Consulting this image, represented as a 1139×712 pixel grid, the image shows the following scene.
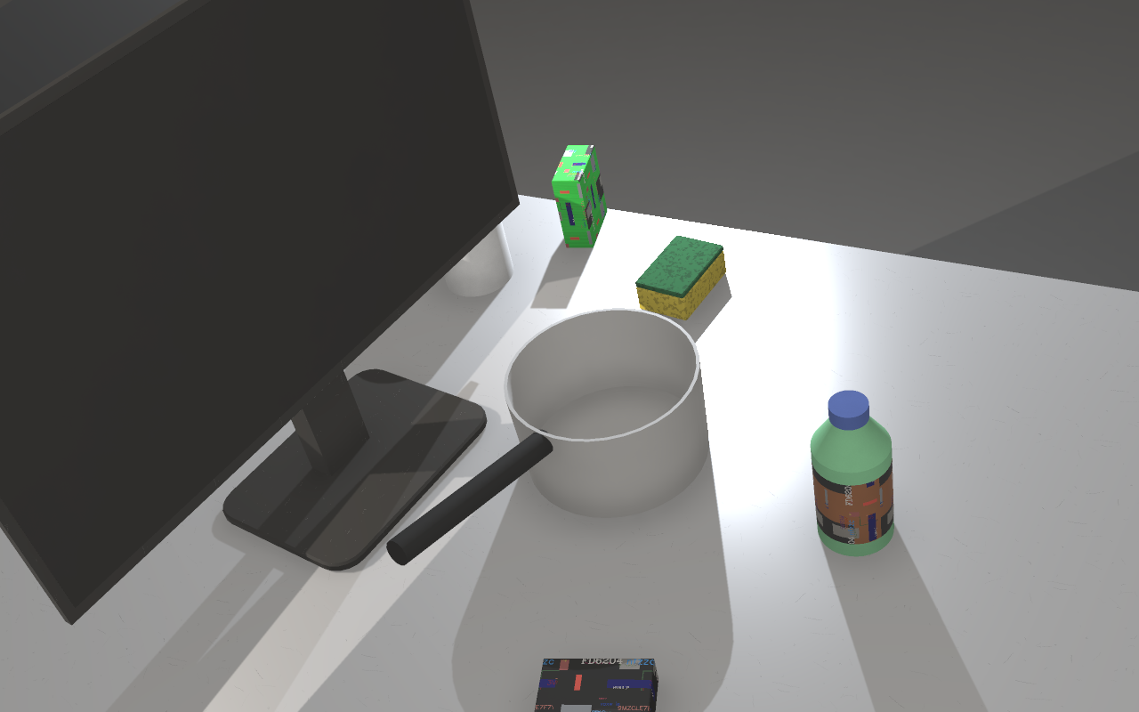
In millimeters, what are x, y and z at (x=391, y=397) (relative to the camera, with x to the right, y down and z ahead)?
(-173, 40, 1268)

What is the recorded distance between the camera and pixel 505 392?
1.11m

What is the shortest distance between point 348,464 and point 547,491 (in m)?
0.20

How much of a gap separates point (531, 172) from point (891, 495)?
71.16 inches

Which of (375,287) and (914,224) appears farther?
(914,224)

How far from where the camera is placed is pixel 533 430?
42.12 inches

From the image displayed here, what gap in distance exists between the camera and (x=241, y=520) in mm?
1176

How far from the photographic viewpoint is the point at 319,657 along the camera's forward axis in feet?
3.46

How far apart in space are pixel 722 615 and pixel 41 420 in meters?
0.53

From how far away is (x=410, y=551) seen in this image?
0.96 m

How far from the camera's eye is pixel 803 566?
1.03m

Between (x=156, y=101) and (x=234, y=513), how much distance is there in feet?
1.36

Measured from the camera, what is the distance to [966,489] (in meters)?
1.06

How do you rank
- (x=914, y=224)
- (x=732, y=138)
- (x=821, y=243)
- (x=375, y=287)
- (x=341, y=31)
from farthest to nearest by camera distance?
1. (x=732, y=138)
2. (x=914, y=224)
3. (x=821, y=243)
4. (x=375, y=287)
5. (x=341, y=31)

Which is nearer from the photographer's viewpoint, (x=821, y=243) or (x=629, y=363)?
(x=629, y=363)

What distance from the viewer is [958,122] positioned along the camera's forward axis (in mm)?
2569

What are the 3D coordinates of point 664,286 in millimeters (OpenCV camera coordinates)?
(94, -69, 1282)
